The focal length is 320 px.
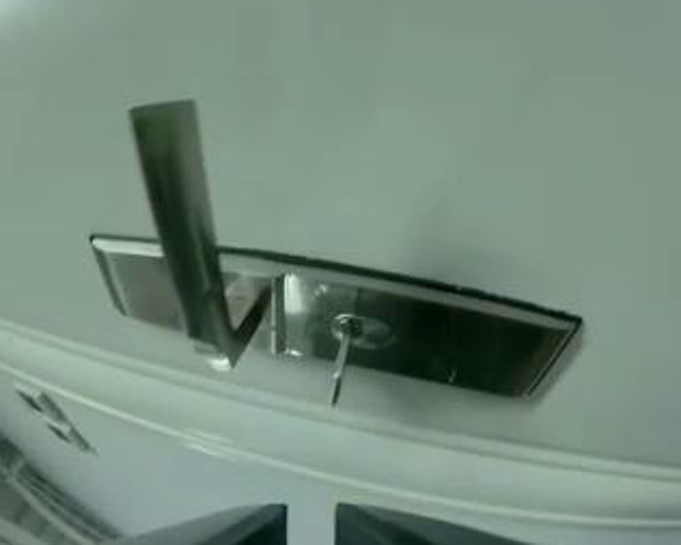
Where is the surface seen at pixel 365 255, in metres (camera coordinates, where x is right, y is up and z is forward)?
(0.014, 0.010, 0.181)

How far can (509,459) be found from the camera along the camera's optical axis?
24.4cm

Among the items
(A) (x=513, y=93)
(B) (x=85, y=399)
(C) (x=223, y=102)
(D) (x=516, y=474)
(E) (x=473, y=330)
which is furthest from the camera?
(B) (x=85, y=399)

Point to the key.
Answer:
[339,367]

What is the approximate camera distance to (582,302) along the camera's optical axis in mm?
167

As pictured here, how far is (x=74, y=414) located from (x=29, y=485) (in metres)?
1.21

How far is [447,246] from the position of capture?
0.558 feet

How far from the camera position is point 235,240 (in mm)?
189

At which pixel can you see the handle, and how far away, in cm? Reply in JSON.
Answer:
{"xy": [184, 220], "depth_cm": 11.9}

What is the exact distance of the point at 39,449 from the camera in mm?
650

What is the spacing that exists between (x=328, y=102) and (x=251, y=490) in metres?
0.47

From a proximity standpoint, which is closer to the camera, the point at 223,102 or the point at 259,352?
the point at 223,102

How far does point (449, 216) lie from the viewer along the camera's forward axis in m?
0.16

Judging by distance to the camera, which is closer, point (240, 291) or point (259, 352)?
point (240, 291)

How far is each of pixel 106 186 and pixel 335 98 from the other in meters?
0.15

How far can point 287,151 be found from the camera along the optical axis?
6.34 inches

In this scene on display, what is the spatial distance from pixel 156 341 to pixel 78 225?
0.11 m

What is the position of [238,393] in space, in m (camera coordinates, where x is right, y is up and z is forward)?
(-0.091, -0.105, 0.264)

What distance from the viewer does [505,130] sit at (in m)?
0.14
